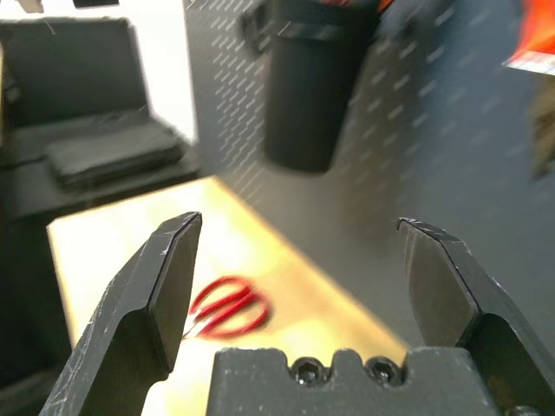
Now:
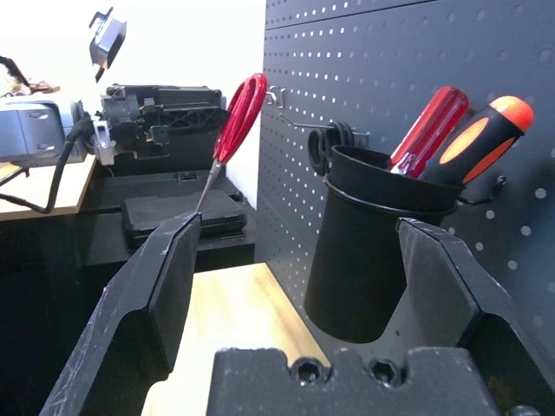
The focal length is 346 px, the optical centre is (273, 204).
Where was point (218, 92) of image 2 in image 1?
[127, 20]
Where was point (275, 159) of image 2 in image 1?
[208, 70]
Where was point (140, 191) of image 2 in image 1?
[61, 139]
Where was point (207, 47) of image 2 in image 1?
out of view
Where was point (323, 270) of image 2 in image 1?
[277, 117]
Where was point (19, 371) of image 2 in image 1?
out of view
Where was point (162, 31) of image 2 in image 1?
out of view
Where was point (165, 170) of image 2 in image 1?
[83, 114]
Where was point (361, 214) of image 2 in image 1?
[306, 49]
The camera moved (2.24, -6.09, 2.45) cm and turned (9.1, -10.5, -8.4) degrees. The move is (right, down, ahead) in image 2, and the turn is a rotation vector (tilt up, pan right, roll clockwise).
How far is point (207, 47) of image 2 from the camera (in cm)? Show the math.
In image 1: out of view, so can't triangulate
Depth by eye ~ 142.7 cm
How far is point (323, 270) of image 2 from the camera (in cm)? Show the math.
In image 1: (277, 117)
Lens distortion: small
Without the rotation = (277, 117) rotated by (-9.1, 10.5, 8.4) degrees = (349, 178)
Shift in y = 178 - 270 = -92 px
Pixels from centre = 178 - 204 = -26 px
Depth = (focal length * move down - pixels from centre * move ahead) / shift = (346 * (-6.09) - (-26) * 2.45) / (-92) = (-2107.14 - (-63.7)) / (-92) = -2043.44 / (-92) = 22.2 cm
